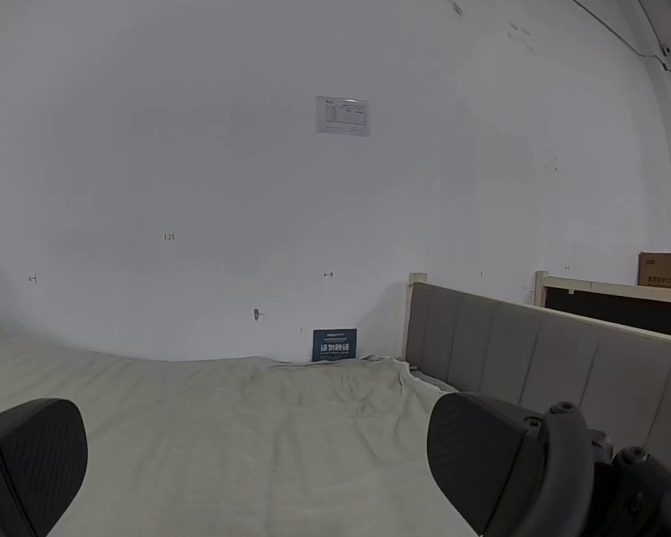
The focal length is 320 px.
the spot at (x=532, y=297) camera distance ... 1518 mm.
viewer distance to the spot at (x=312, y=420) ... 738 mm.
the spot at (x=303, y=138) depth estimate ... 1161 mm.
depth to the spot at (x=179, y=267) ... 1072 mm.
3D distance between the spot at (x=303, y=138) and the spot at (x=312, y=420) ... 973 mm.
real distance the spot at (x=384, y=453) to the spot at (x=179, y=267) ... 916 mm.
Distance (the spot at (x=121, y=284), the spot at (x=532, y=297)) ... 1924 mm.
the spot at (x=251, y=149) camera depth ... 1111 mm.
